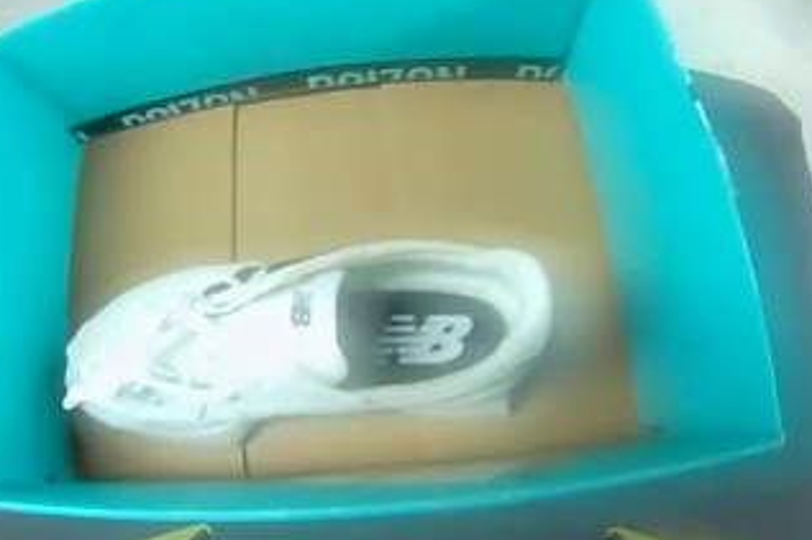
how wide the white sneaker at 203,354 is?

The white sneaker at 203,354 has a width of 7 centimetres.

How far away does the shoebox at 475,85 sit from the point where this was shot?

From the look of it, the shoebox at 475,85 is 37 centimetres from the camera.

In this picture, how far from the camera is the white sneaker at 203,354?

Seen from the camera, the white sneaker at 203,354 lies at a depth of 25 centimetres.

